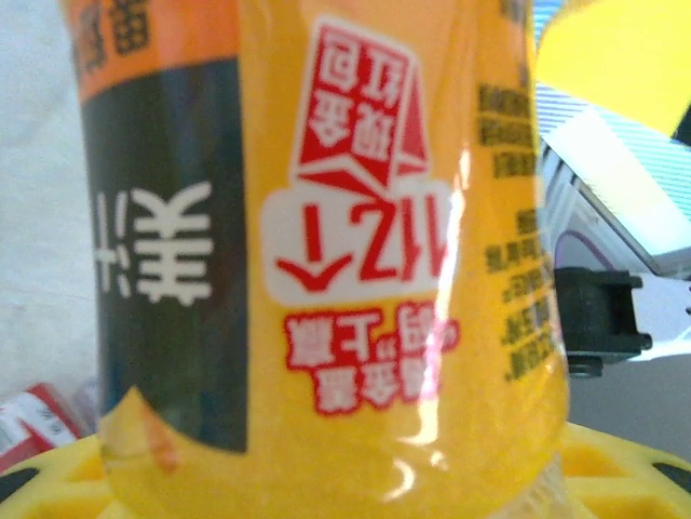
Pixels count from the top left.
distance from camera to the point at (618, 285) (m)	0.326
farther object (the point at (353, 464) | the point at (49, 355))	point at (49, 355)
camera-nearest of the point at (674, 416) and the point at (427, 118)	point at (427, 118)
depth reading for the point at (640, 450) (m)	0.067
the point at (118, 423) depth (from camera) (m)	0.064
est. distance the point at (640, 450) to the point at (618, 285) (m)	0.309
